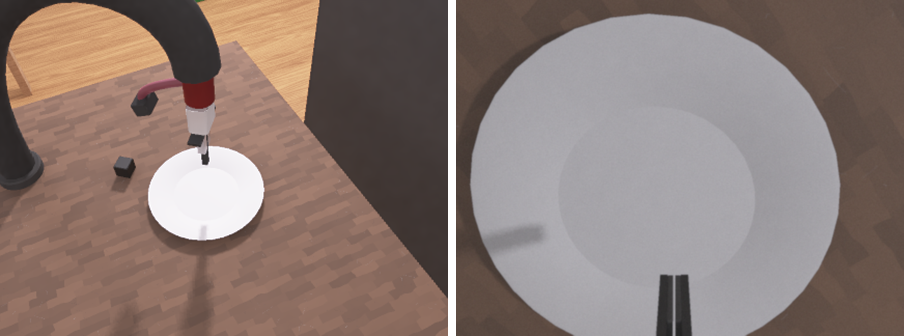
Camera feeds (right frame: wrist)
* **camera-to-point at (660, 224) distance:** 20 cm
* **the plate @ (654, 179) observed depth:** 19 cm
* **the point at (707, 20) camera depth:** 17 cm
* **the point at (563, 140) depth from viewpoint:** 18 cm
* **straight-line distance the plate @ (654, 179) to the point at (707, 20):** 9 cm
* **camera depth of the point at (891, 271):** 22 cm
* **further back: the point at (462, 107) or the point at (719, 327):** the point at (719, 327)
